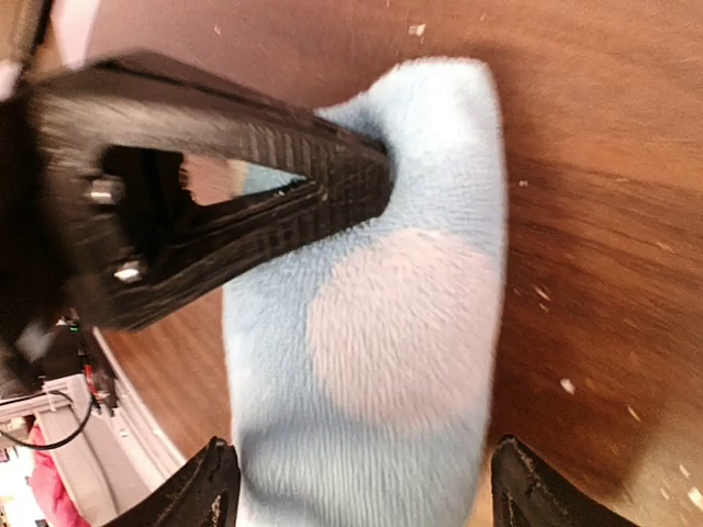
<question>What's the distance from my viewpoint to pixel (98, 20) in cm? Leave out the unit.</question>
<answer>31.1</answer>
<question>What's the distance from my viewpoint to pixel (302, 416) in cm? Leave out the unit.</question>
<answer>8.5</answer>
<question>What's the distance from my viewpoint to pixel (111, 468) in cm? Leave out the unit.</question>
<answer>42.5</answer>
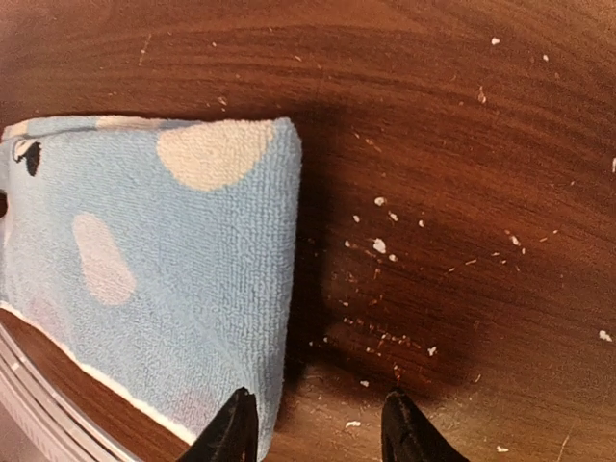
<question>What's the distance from my viewpoint to pixel (431, 426) in cm? Leave out the unit.</question>
<answer>6.6</answer>
<question>What's the distance from my viewpoint to pixel (538, 228) in cm? Leave out the unit.</question>
<answer>9.7</answer>
<question>What's the distance from my viewpoint to pixel (192, 402) in cm? Leave out the unit.</question>
<answer>13.0</answer>
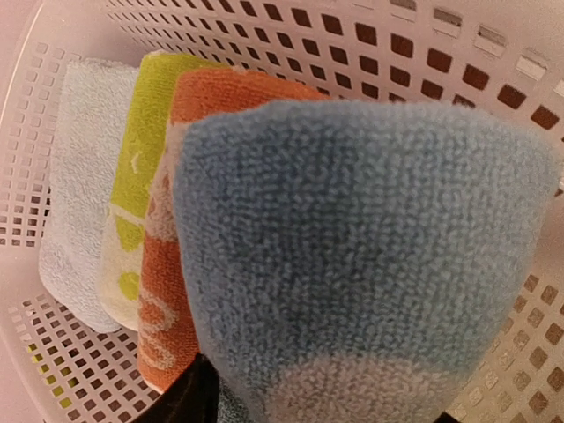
<question>What's the distance from my viewpoint to pixel (334, 405) in cm? Leave out the unit.</question>
<answer>6.0</answer>
<question>What's the distance from my viewpoint to pixel (306, 252) in cm? Leave out the unit.</question>
<answer>6.0</answer>
<question>What's the distance from my viewpoint to pixel (433, 372) in cm? Leave out the unit.</question>
<answer>5.6</answer>
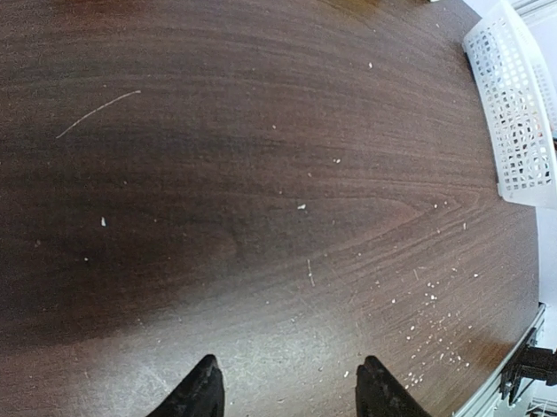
<question>What's the distance from my viewpoint to pixel (474, 373) in cm? Leave out the unit.</question>
<answer>29.9</answer>
<question>What's the distance from my viewpoint to pixel (452, 240) in cm? Leave out the unit.</question>
<answer>28.2</answer>
<question>What's the distance from my viewpoint to pixel (442, 395) in cm? Leave out the unit.</question>
<answer>26.0</answer>
